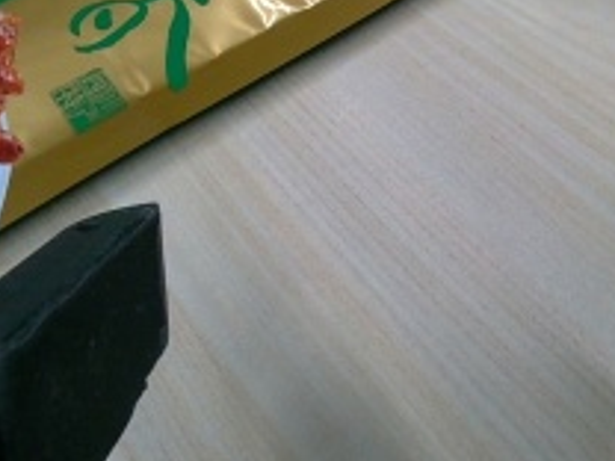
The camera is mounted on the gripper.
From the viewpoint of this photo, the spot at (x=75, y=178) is 15.0 cm away.
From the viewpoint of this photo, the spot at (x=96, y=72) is 15.9 cm away.
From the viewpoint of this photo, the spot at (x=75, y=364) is 7.1 cm away.
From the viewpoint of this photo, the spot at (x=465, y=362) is 12.3 cm away.
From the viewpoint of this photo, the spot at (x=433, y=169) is 14.4 cm away.
